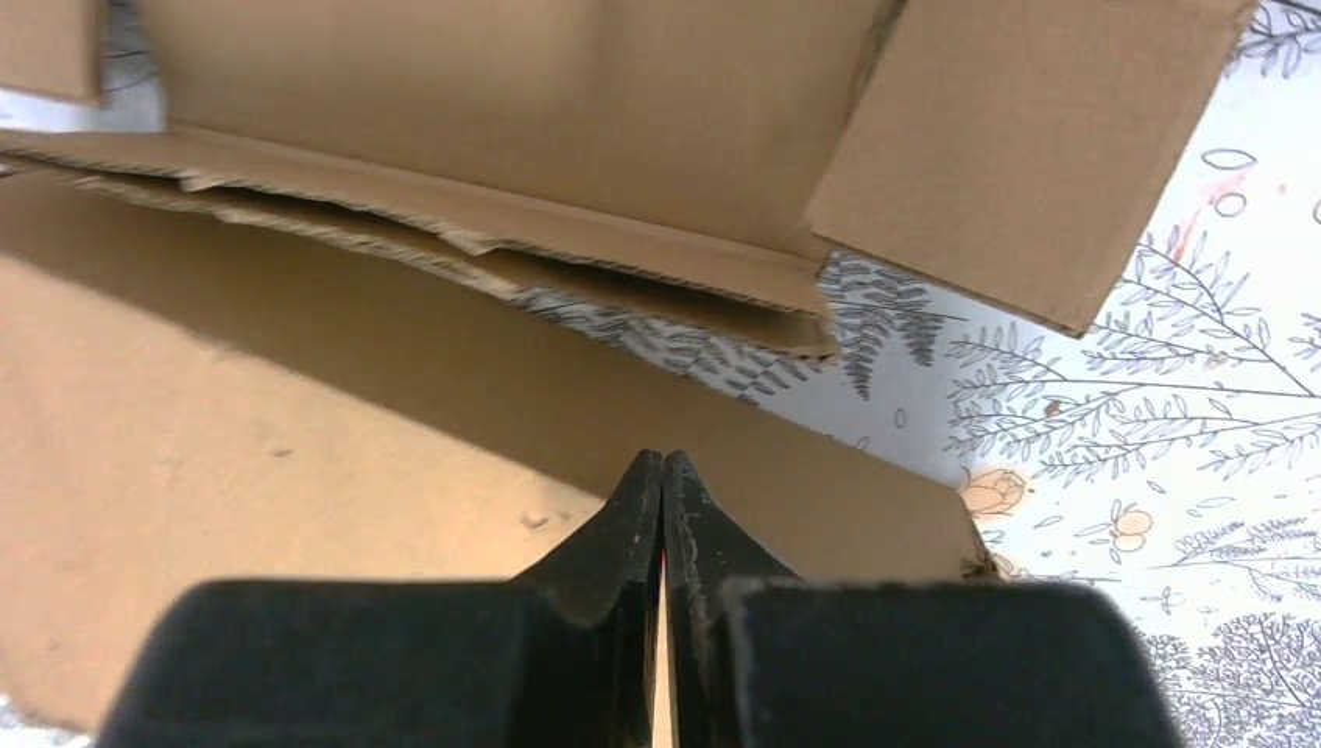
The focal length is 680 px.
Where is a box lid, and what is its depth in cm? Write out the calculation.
Pixel: (1033, 102)
Opposite edges: (887, 45), (1165, 179)
Size in pixels = sqrt((1165 - 887)**2 + (179 - 45)**2) = 309 px
True size ~ 5.8 cm
Depth = focal length * true size / size in pixels = 680 * 5.8 / 309 = 12.8 cm
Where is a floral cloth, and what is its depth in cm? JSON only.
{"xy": [1125, 440], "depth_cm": 19.0}
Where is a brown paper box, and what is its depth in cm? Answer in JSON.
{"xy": [290, 413], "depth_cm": 14.2}
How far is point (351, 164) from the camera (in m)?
0.172
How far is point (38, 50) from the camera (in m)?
0.158
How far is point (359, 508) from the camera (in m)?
0.150
